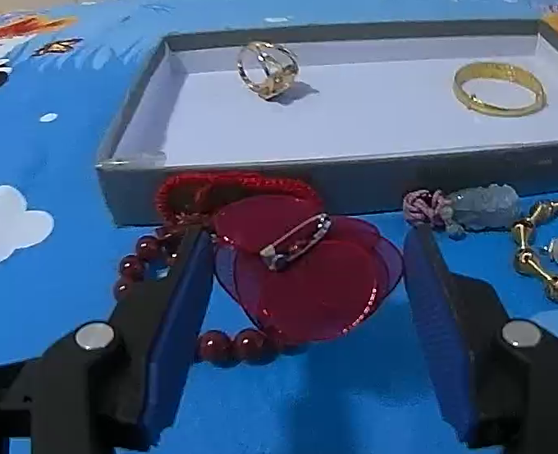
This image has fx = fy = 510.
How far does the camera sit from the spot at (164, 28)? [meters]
0.442
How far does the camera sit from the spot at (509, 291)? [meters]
0.186
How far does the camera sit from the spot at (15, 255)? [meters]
0.218
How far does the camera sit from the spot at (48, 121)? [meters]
0.319
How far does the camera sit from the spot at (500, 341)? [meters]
0.079
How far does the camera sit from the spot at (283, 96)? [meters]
0.318
